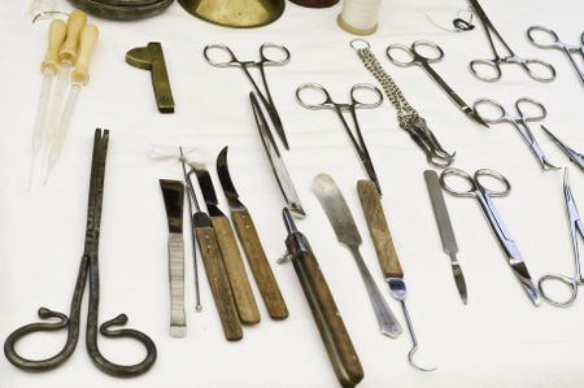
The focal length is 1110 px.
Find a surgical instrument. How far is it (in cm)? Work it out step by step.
Pixel: (387, 256)
Endpoints: (364, 181), (422, 370)
Span in the image = sqrt((422 - 364)**2 + (370 - 181)**2) = 198 px
True span ~ 16.6 cm
Distance from the camera = focal length * true span / span in the image = 1110 * 16.6 / 198 = 93.1 cm
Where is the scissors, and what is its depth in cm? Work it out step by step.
Pixel: (492, 216)
Endpoints: (460, 169), (539, 303)
Span in the image = sqrt((539 - 460)**2 + (303 - 169)**2) = 156 px
True span ~ 13.8 cm
Distance from the camera = focal length * true span / span in the image = 1110 * 13.8 / 156 = 98.2 cm
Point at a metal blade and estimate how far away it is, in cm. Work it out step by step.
Pixel: (277, 161)
Endpoints: (249, 94), (301, 217)
Span in the image = sqrt((301 - 249)**2 + (217 - 94)**2) = 134 px
True span ~ 11.6 cm
Distance from the camera = focal length * true span / span in the image = 1110 * 11.6 / 134 = 96.1 cm
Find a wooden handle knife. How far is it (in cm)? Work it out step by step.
Pixel: (260, 265)
Endpoints: (238, 210), (280, 318)
Span in the image = sqrt((280 - 238)**2 + (318 - 210)**2) = 116 px
True span ~ 9.2 cm
Distance from the camera = focal length * true span / span in the image = 1110 * 9.2 / 116 = 88.0 cm
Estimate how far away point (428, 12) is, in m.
1.25
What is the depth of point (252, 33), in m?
1.15
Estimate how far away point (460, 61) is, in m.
1.19
